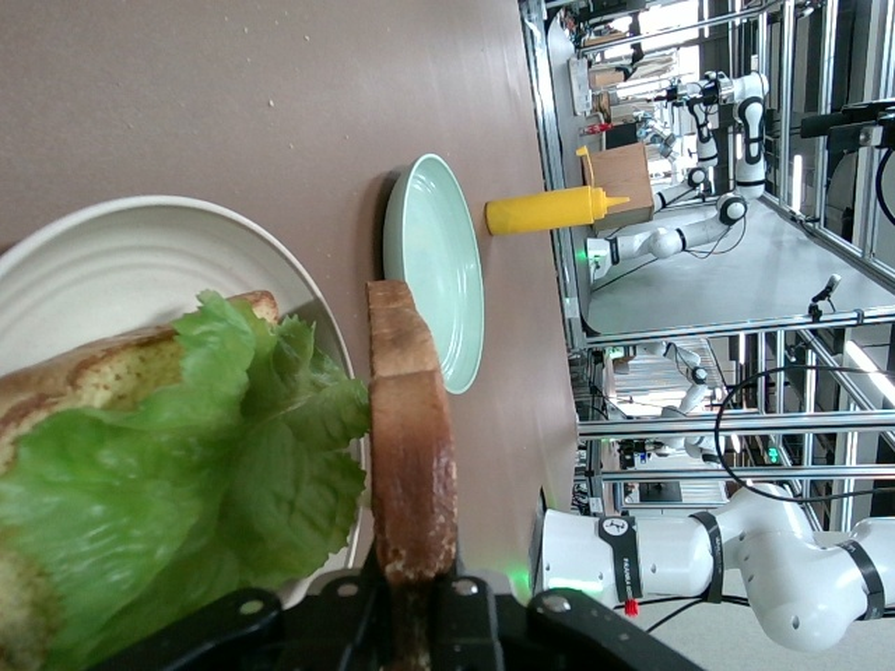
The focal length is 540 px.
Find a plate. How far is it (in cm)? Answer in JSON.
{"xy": [430, 248], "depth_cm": 48.5}
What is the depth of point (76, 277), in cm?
16.3
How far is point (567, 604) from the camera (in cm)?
10.8
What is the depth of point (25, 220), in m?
0.162
